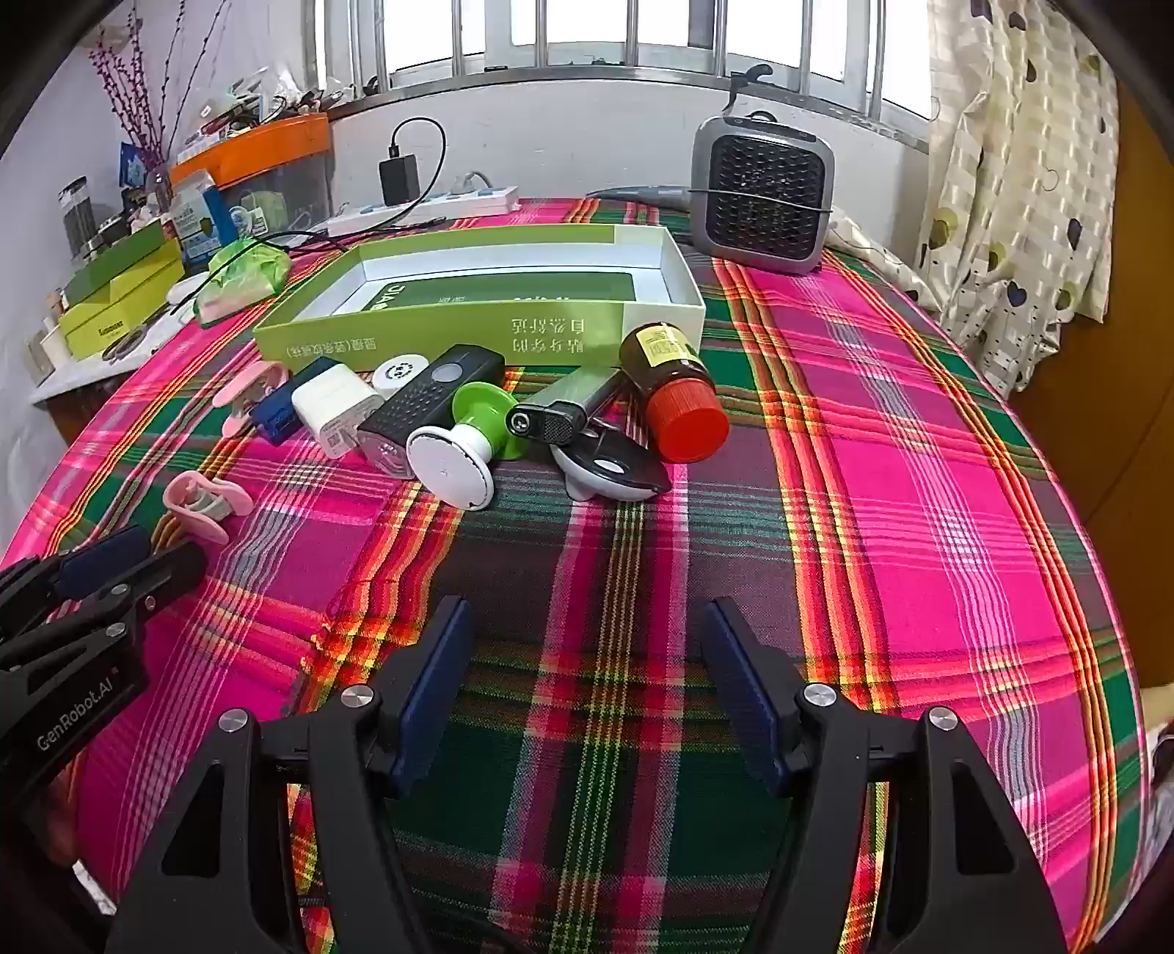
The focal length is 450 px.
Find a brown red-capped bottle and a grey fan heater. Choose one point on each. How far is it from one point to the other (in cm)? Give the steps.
Brown red-capped bottle: at (679, 388), depth ≈ 15.3 cm
Grey fan heater: at (764, 190), depth ≈ 27.4 cm
Difference in the image plane ≈ 22.6 cm
Depth difference = 27.4 − 15.3 = 12.1 cm
Total distance = √(difference in the image plane² + depth difference²) = √(22.6² + 12.1²) = 25.6 cm
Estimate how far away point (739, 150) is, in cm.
25.5
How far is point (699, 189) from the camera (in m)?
0.291
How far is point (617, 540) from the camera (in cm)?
14.3
